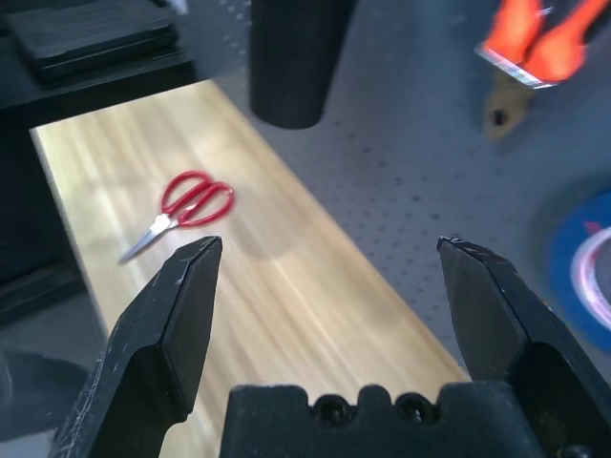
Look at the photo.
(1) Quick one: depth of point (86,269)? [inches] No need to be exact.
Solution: 17 inches
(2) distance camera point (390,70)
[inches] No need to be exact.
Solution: 12 inches
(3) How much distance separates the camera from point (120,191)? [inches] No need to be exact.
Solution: 20 inches
